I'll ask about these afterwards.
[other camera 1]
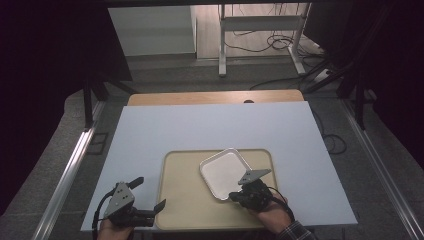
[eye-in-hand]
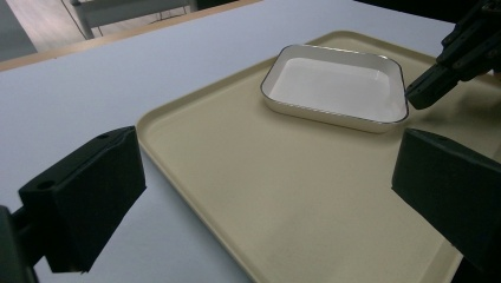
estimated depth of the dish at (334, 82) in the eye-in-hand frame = 321mm.
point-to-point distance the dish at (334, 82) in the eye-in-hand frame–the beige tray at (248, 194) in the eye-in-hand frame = 197mm.
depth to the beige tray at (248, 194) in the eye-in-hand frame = 202mm.
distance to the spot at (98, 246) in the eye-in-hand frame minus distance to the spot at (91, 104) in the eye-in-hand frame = -227mm.
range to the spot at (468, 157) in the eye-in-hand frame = 64mm.
